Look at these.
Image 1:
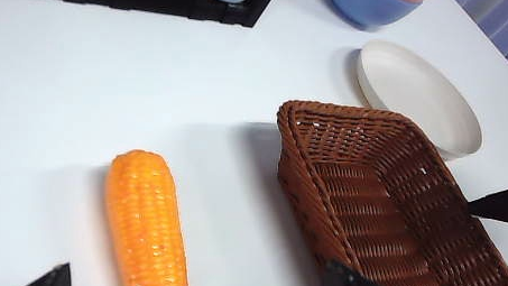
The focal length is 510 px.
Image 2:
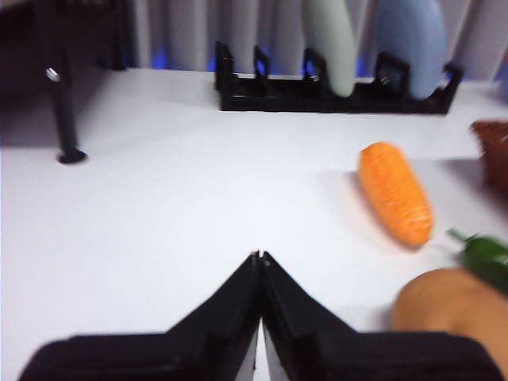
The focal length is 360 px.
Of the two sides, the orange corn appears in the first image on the left.
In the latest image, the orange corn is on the right.
